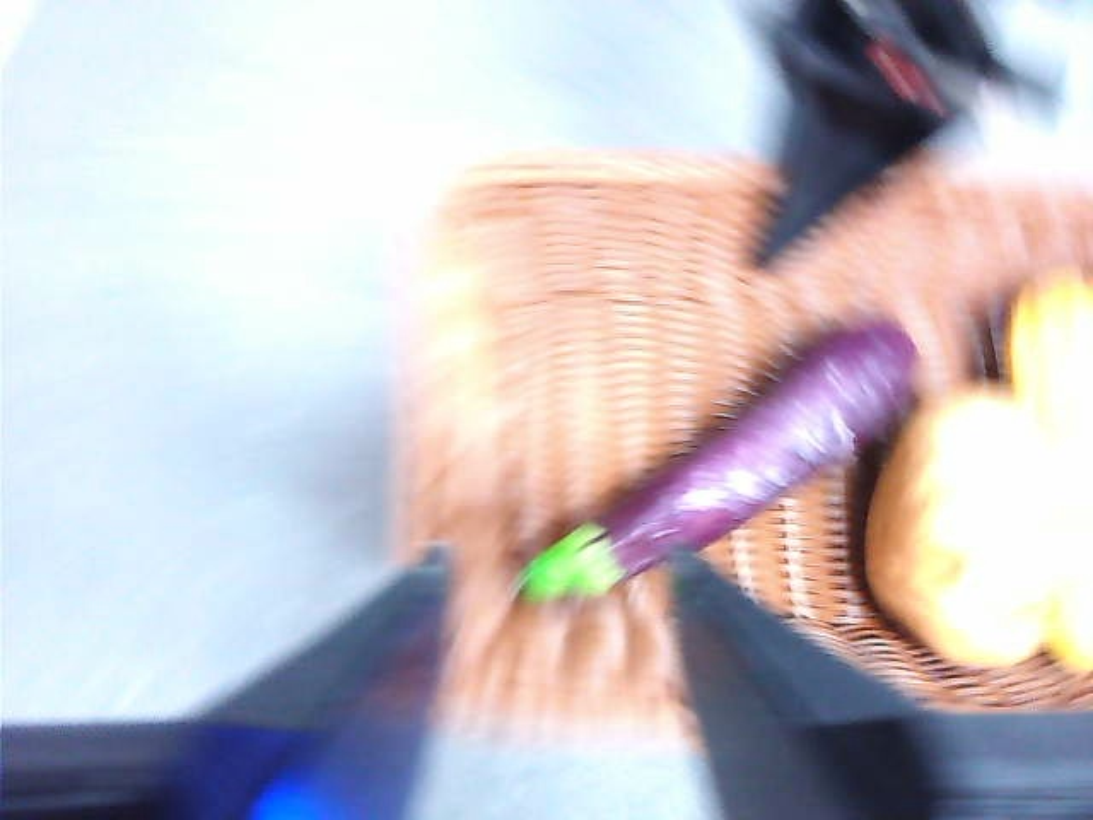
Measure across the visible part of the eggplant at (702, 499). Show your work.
Actual size ~ 15.0 cm
Edge pixels: (577, 595), (911, 341)
Apparent size = sqrt((911 - 577)**2 + (595 - 341)**2) = 420 px
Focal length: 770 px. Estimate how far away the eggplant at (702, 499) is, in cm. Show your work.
Depth = focal length * actual size / apparent size = 770 * 15.0 / 420 = 27.5 cm
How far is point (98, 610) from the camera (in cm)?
30.3
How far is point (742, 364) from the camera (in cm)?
29.7
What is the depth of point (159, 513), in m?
0.32
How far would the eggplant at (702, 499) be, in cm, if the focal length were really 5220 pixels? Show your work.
Depth = focal length * actual size / apparent size = 5220 * 15.0 / 420 = 186.4 cm
